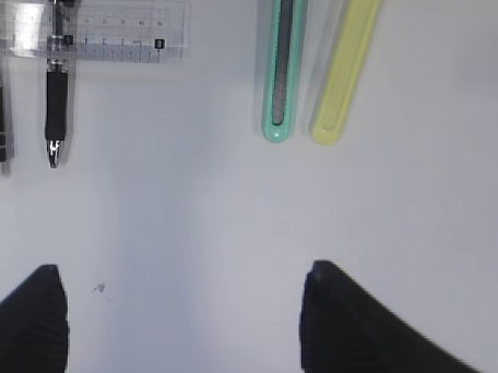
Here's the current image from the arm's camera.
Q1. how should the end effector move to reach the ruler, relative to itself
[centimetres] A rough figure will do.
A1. 8cm left, 2cm up, 21cm forward

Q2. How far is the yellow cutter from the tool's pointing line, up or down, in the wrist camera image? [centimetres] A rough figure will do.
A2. 2cm up

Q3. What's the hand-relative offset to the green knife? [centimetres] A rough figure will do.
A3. 6cm right, 2cm up, 18cm forward

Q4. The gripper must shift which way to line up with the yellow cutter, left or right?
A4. right

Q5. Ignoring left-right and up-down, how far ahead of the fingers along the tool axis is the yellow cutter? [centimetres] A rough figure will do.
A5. 18cm

